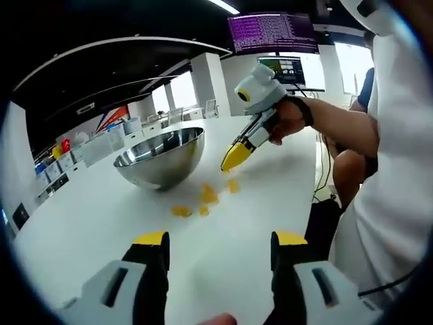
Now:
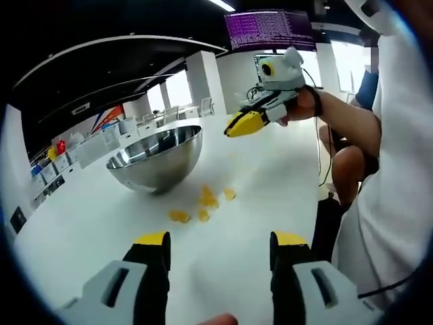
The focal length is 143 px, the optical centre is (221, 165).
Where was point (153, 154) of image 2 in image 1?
[158, 153]
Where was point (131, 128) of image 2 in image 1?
[136, 129]
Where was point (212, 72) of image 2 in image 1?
[217, 73]
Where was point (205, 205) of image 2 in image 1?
[206, 202]
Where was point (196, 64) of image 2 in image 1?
[201, 66]
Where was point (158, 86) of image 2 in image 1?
[163, 87]
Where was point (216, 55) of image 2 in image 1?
[221, 57]
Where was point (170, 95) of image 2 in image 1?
[174, 96]
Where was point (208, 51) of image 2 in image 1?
[212, 52]
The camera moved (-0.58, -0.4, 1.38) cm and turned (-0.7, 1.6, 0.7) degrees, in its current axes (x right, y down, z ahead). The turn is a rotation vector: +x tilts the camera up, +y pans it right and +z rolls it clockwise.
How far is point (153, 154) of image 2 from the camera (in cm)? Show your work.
In image 1: (158, 153)
Lens distortion: too large to triangulate
Depth by eye ≈ 28.9 cm
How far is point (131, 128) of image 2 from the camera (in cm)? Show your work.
In image 1: (136, 129)
Lens distortion: too large to triangulate
Depth by eye ≈ 203.9 cm
